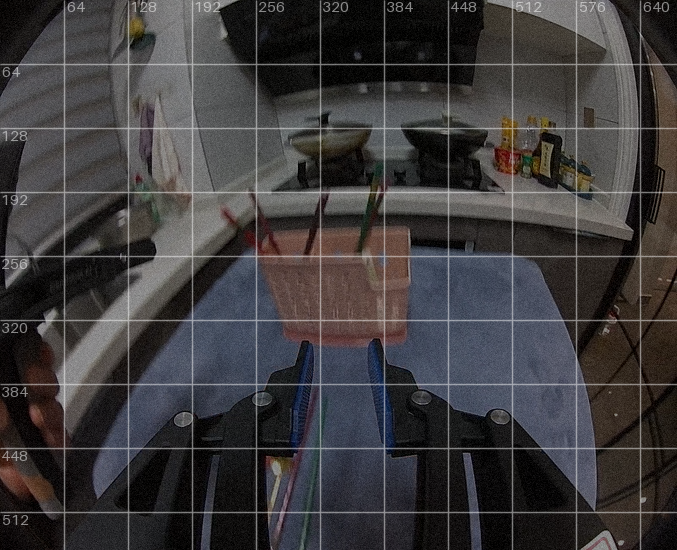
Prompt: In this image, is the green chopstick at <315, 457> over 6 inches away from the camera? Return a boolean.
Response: True

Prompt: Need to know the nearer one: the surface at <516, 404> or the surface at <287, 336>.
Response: The surface at <516, 404>.

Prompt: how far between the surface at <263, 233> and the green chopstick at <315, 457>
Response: 28.2 inches.

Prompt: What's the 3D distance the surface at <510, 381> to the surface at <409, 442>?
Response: 12.0 inches.

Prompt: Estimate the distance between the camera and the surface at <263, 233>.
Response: 32.3 inches.

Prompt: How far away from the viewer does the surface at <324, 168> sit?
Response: 36.2 inches.

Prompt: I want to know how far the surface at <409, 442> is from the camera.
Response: 2.5 inches.

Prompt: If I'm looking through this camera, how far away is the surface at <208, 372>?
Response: 13.8 inches.

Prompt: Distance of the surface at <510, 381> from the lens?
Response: 10.8 inches.

